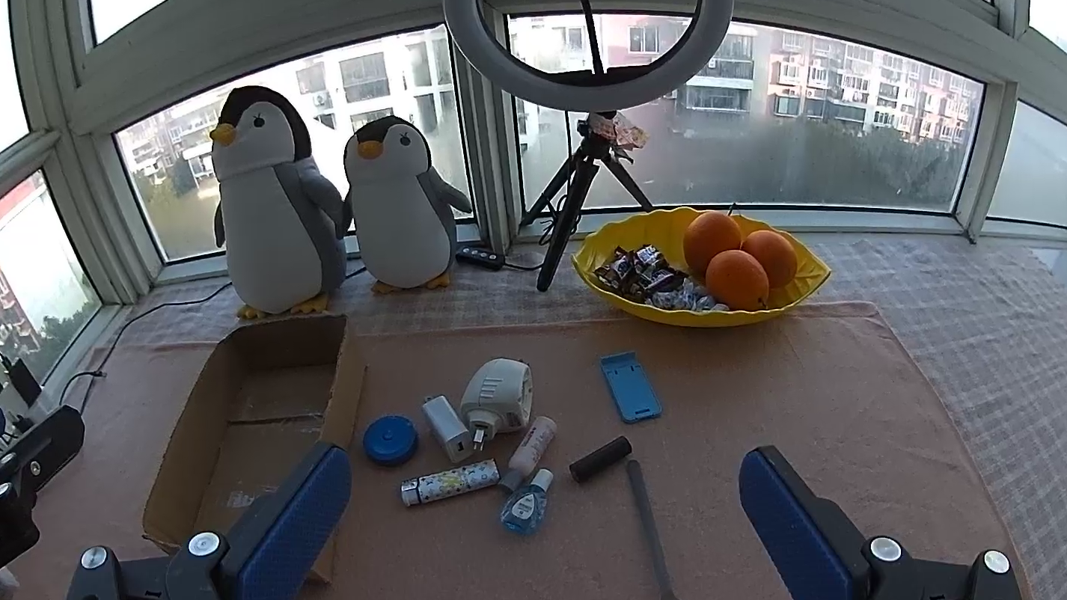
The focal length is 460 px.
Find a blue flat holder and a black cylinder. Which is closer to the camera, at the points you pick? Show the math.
Blue flat holder: pixel (631, 386), depth ≈ 42.1 cm
Black cylinder: pixel (599, 458), depth ≈ 35.3 cm
Comparison: 35.3 < 42.1
Closer to the camera: black cylinder
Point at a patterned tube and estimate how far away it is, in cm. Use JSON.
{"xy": [450, 481], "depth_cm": 34.7}
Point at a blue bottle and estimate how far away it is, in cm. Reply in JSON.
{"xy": [527, 503], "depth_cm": 32.2}
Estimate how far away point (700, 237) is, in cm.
52.4
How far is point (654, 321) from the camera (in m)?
0.50
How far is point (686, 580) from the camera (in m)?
0.28
